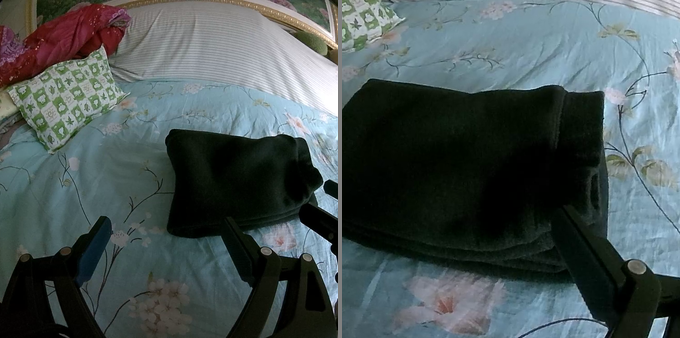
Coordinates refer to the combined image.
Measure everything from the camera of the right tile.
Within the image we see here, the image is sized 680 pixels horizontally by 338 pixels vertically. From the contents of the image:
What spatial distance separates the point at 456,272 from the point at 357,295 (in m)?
0.073

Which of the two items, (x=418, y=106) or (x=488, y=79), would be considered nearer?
(x=418, y=106)

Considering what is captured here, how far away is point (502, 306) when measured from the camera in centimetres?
16.9

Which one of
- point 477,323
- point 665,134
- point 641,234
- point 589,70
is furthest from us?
point 589,70

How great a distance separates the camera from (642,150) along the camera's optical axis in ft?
0.857

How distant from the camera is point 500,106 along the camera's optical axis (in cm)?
19.2

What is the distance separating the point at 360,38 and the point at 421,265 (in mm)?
493

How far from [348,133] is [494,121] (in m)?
0.116

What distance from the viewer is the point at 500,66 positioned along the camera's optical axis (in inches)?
15.45

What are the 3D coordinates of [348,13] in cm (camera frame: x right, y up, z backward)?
(-30.8, 30.6, -42.0)

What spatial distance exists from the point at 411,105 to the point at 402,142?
39 mm

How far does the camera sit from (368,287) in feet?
0.554

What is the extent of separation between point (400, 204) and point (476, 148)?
6.0 cm

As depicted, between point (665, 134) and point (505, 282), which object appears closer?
point (505, 282)

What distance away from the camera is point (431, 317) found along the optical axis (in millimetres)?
160

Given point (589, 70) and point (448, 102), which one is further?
point (589, 70)

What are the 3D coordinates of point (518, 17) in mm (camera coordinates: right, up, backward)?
(26, 289, -491)

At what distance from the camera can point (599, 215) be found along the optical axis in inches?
6.25

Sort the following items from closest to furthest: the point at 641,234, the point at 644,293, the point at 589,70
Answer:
the point at 644,293
the point at 641,234
the point at 589,70

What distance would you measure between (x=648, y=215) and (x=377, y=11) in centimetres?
59.7

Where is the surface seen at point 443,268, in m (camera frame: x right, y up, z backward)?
(-0.044, -0.071, -0.186)

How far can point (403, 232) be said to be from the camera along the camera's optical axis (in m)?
0.161

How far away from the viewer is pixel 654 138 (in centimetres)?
27.3
